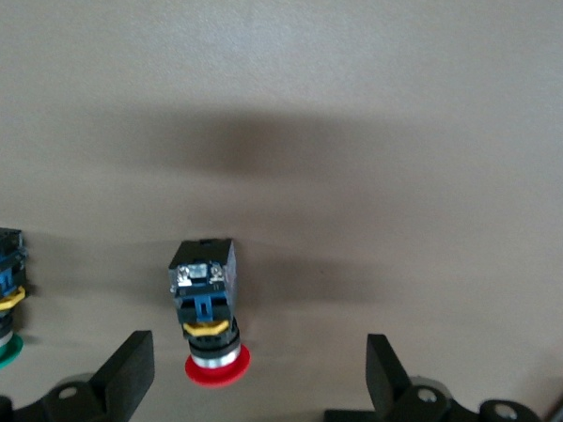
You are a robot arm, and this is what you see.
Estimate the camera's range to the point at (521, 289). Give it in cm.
About 23.2 cm.

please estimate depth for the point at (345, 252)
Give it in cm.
About 21.8 cm.

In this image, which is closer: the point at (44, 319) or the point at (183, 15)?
The point at (183, 15).

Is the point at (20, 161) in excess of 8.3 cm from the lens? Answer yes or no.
Yes.

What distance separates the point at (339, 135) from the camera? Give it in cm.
About 19.6 cm.

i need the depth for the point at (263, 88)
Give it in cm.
About 18.7 cm.

